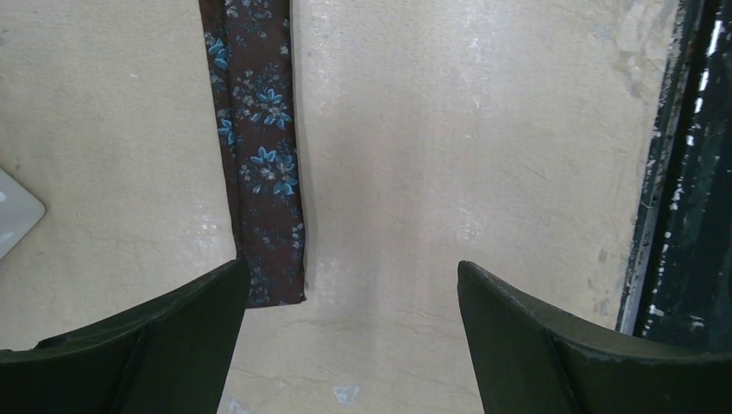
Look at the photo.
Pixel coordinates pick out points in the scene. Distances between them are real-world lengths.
- straight-line distance pixel (432,327) to pixel (673,266): 16.0cm
- direct distance pixel (549,184)–pixel (361,114): 12.0cm
- distance camera to pixel (200,314): 10.4cm
- sensor-to-pixel (432,327) distance: 23.8cm
- true distance pixel (630,38) to pixel (78,333): 27.7cm
